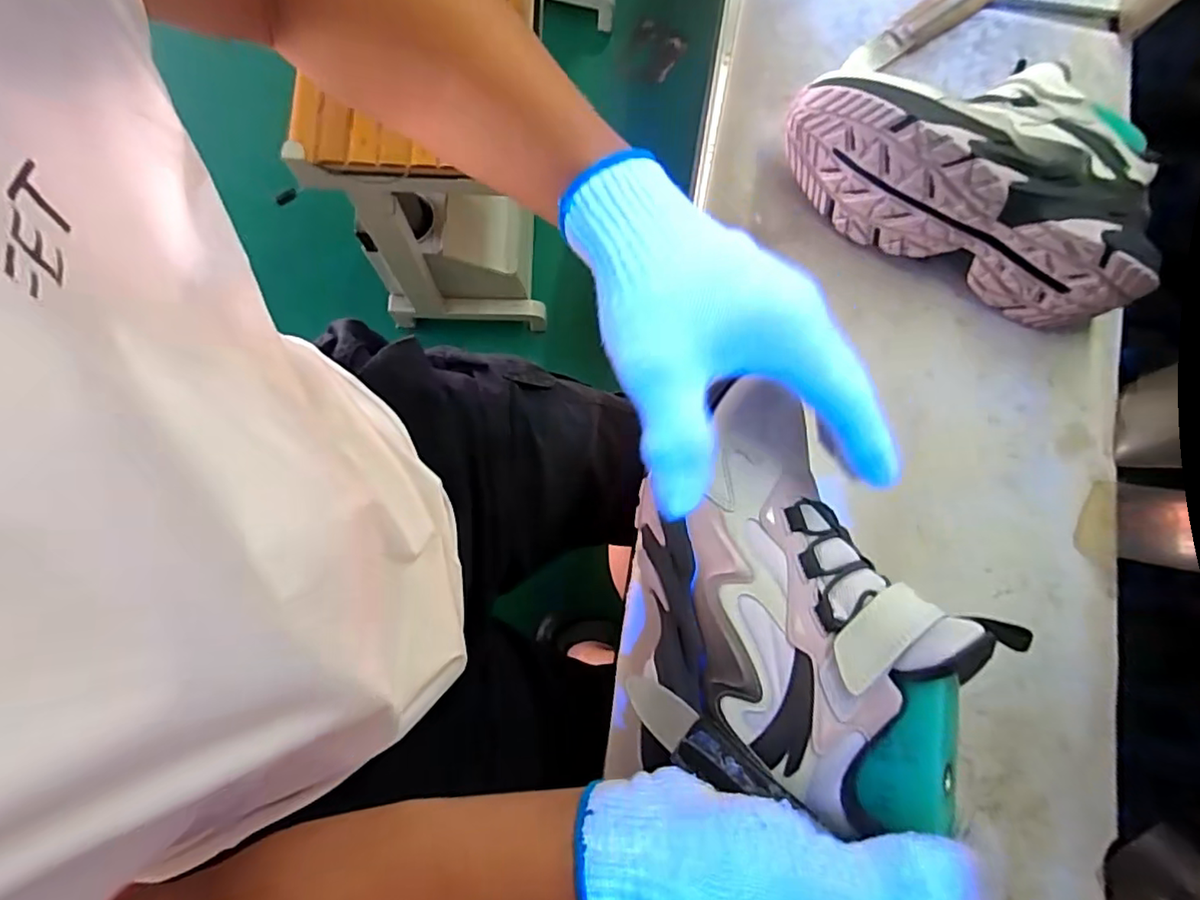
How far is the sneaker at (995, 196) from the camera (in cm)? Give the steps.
Edges: (792, 173), (1154, 173)
Real size across the line of sight ≈ 23.0 cm
Size in pixels = 1154 − 792 = 362 px
Focal length ≈ 600 px
Depth = focal length × real size ÷ size in pixels = 600 × 23.0 ÷ 362 = 38.1 cm
